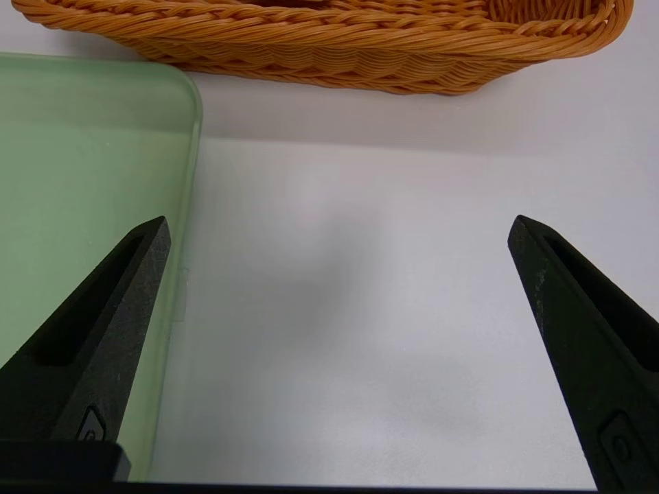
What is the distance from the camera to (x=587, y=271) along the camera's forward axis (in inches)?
3.81

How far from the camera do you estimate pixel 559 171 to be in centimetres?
28.8

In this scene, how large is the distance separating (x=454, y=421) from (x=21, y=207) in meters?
0.281

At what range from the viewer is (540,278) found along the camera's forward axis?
106 millimetres

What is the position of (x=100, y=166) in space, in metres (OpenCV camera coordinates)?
(-0.143, -0.050, 0.269)

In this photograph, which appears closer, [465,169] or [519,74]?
[465,169]

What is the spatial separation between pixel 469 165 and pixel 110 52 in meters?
0.250

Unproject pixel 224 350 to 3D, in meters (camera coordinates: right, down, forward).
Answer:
(-0.059, 0.058, 0.245)

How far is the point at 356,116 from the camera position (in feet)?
0.953

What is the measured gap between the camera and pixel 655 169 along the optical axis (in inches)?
11.51

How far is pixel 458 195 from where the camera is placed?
27.9cm

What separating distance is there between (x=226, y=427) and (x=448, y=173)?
0.649 feet

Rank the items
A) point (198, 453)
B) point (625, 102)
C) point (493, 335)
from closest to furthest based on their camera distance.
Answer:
point (198, 453) < point (493, 335) < point (625, 102)

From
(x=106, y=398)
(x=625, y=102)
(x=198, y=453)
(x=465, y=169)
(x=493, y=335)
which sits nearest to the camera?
(x=106, y=398)

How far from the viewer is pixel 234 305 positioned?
25.2 centimetres

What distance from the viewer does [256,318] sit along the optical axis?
251mm

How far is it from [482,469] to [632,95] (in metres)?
0.258

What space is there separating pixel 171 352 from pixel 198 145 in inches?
5.00

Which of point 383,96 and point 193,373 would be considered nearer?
point 193,373

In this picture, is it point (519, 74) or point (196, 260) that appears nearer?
point (196, 260)

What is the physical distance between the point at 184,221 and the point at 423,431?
0.179 m

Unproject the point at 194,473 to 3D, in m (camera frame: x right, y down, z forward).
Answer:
(-0.071, 0.118, 0.227)

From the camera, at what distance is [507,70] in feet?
0.822
